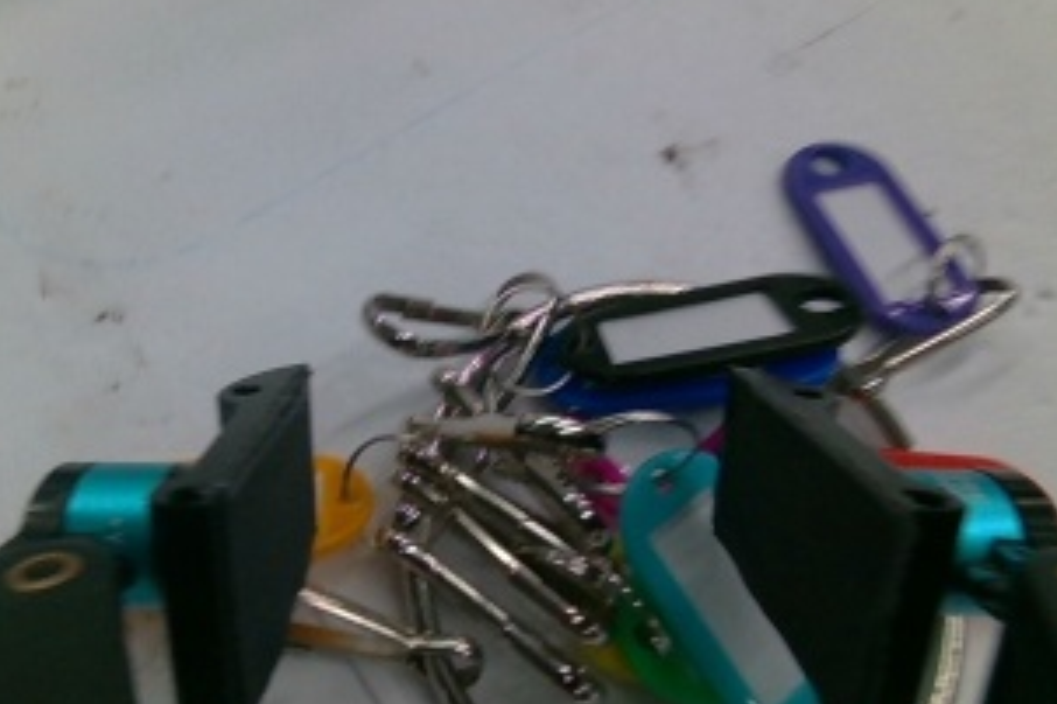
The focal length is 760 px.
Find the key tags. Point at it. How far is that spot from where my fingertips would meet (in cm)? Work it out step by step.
Where the fingertips would meet: pixel (509, 435), depth: about 11.4 cm
Key tags: pixel (708, 330), depth: about 12.3 cm
Ahead = object depth - fingertip depth = 12.3 - 11.4 = 0.9 cm
Right of the fingertips: about 3.3 cm
Down from the fingertips: about -1.6 cm
Straight-line distance = sqrt(ahead^2 + right^2 + down^2) = sqrt(0.9^2 + 3.3^2 + (-1.6)^2) = 3.8 cm
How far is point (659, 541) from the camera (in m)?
0.106
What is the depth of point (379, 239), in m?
0.147
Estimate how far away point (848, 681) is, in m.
0.069
